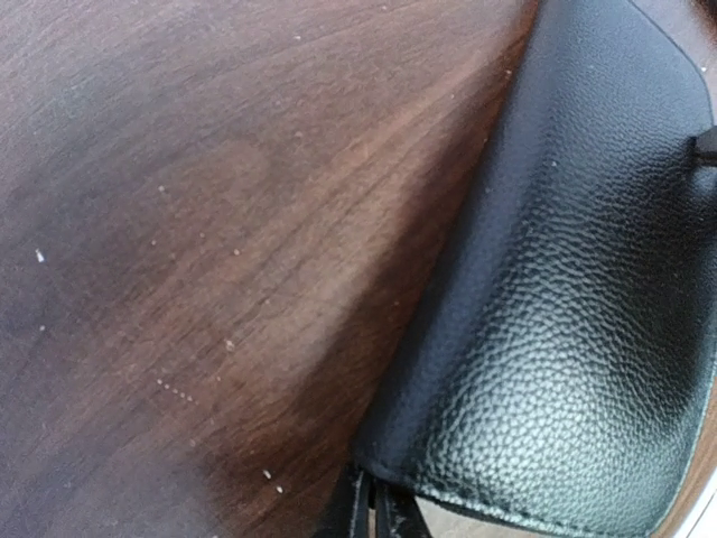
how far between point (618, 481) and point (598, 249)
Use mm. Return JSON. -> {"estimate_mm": 66}
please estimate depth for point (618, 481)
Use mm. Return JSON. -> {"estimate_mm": 77}
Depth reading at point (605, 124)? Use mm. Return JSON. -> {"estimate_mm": 101}
